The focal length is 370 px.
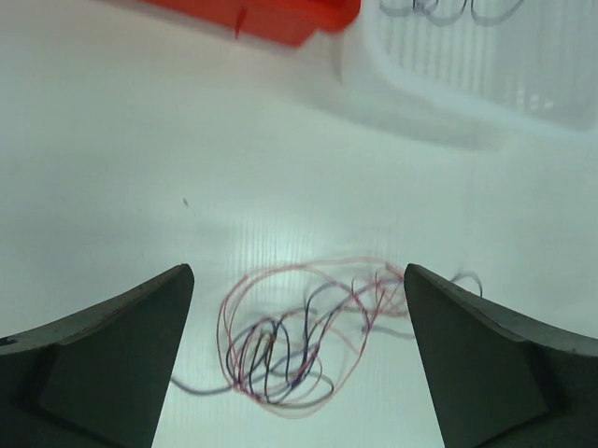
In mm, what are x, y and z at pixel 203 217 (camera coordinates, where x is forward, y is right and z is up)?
(300, -71, 15)

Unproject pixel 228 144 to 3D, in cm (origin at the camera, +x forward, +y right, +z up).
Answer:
(30.6, -5.1, 7.7)

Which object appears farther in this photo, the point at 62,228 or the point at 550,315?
the point at 550,315

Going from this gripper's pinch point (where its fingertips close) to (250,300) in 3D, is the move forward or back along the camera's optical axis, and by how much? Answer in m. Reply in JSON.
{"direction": "forward", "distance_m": 0.167}

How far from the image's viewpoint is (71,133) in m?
0.267

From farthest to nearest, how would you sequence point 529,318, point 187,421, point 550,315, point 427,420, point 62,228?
point 550,315
point 427,420
point 187,421
point 62,228
point 529,318

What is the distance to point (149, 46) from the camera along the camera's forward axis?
0.932ft

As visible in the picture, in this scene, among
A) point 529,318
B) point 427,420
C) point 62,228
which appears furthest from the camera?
point 427,420

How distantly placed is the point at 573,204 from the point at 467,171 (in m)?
0.184

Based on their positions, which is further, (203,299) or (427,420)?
(427,420)

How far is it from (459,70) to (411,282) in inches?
13.26

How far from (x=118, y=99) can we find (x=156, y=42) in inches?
2.20

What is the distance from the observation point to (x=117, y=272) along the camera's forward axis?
280 mm

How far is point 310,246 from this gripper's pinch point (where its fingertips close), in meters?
0.186

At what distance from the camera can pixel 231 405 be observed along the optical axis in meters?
0.313

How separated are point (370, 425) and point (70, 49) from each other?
16.49 inches

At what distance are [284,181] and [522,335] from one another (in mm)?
264

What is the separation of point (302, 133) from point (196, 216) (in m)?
0.120

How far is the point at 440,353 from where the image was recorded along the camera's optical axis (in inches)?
4.31

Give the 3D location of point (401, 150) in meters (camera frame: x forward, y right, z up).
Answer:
(0.365, 0.115, 0.087)

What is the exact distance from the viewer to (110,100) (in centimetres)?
27.5

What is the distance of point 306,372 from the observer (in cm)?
33.7

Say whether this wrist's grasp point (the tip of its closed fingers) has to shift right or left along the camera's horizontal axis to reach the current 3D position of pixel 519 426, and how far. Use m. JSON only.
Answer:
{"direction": "right", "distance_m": 0.047}

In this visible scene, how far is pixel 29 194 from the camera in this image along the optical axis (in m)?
0.259

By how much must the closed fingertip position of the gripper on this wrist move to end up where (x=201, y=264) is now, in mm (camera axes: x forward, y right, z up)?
(152, -70, -7)

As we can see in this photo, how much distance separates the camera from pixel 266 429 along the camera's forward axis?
325mm

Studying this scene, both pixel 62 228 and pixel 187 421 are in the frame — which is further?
pixel 187 421
